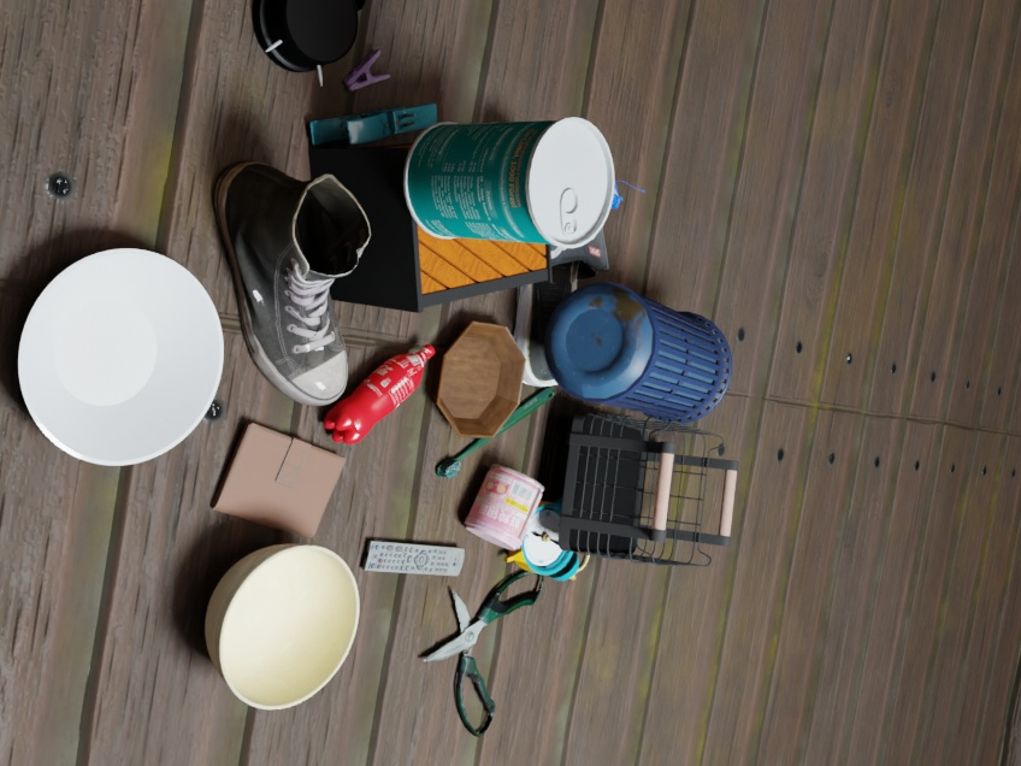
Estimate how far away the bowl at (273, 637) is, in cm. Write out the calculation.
Edge pixels: (281, 544), (281, 710)
Physical size across the view ≈ 15.3 cm
Size in the image = 710 − 544 = 166 px
Focal length ≈ 1100 px
Depth = focal length × physical size ÷ size in the image = 1100 × 15.3 ÷ 166 = 101.4 cm
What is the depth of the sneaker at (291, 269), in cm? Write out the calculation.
Edge pixels: (291, 176), (291, 399)
Physical size across the view ≈ 19.6 cm
Size in the image = 399 − 176 = 223 px
Depth = focal length × physical size ÷ size in the image = 1100 × 19.6 ÷ 223 = 96.7 cm
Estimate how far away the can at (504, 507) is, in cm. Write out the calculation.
Edge pixels: (520, 472), (488, 542)
Physical size across the view ≈ 8.6 cm
Size in the image = √((520 − 488)² + (542 − 472)²) = 77 px
Depth = focal length × physical size ÷ size in the image = 1100 × 8.6 ÷ 77 = 122.9 cm
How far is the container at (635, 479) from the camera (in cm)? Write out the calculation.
Edge pixels: (561, 488), (736, 488)
Physical size across the view ≈ 20.7 cm
Size in the image = 736 − 561 = 175 px
Depth = focal length × physical size ÷ size in the image = 1100 × 20.7 ÷ 175 = 130.1 cm
